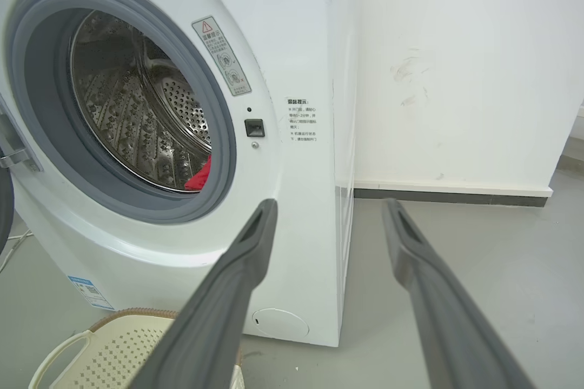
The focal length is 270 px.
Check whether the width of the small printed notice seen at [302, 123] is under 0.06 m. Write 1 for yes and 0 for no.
1

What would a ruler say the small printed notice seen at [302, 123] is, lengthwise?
0.048 m.

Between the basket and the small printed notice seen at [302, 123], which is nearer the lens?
The small printed notice.

